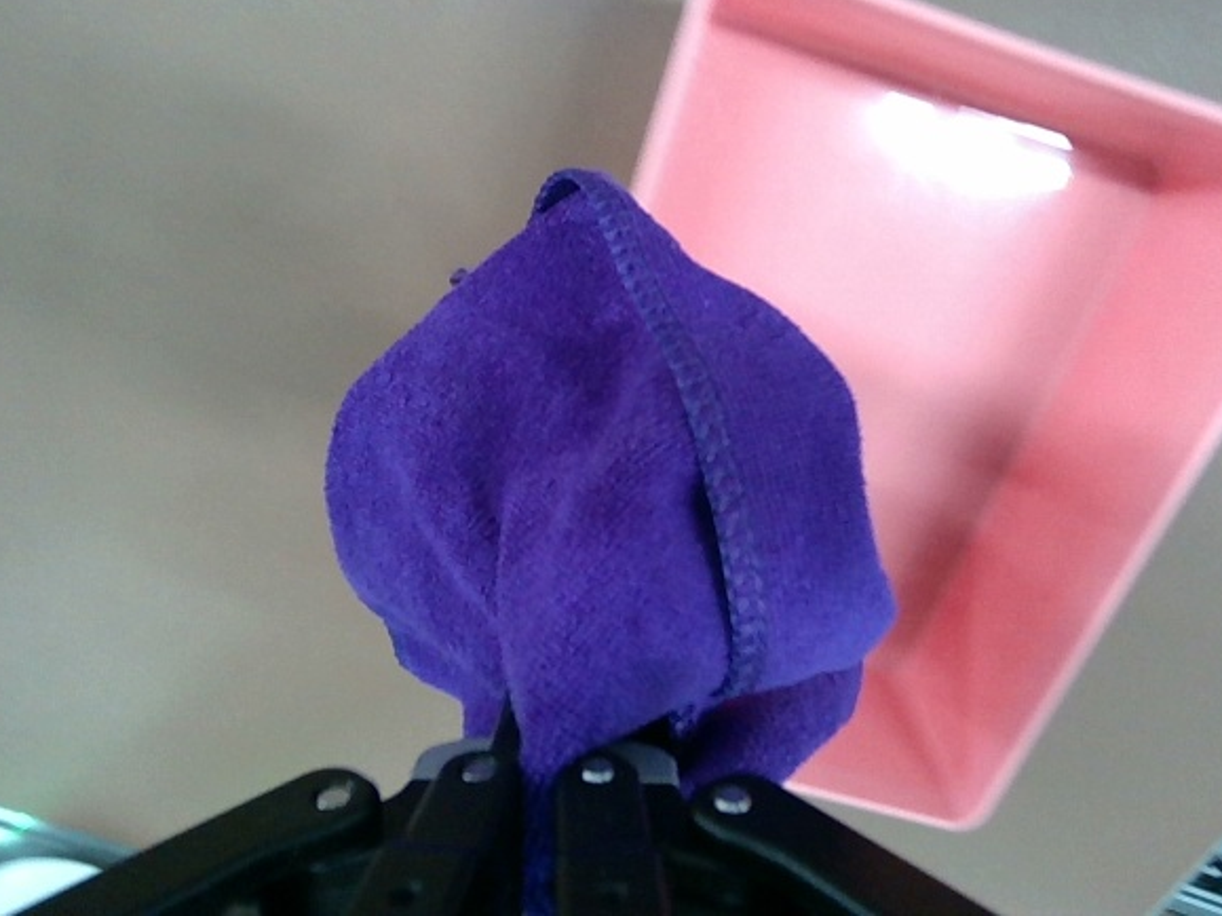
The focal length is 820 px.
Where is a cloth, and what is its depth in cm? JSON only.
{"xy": [596, 488], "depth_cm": 13.1}
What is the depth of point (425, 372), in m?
0.155
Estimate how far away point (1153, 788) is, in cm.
50.3
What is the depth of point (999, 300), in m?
0.393
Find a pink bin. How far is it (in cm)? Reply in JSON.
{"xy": [1026, 241], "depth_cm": 38.2}
